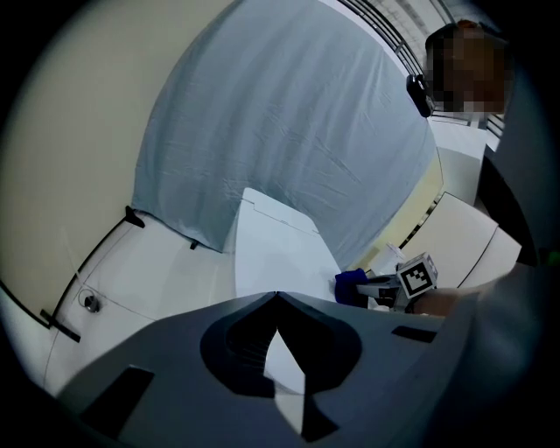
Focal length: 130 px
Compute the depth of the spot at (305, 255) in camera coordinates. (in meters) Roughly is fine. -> Its depth is about 0.41 meters.
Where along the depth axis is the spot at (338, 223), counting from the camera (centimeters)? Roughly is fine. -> Maybe 87 centimeters.
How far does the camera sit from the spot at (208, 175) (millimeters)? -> That's 612 millimeters.
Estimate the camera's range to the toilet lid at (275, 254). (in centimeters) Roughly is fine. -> About 33 centimeters from the camera.
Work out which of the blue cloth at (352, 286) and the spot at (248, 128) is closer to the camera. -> It's the blue cloth at (352, 286).
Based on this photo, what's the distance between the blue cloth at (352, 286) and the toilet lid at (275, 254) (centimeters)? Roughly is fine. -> I'd say 23 centimeters.
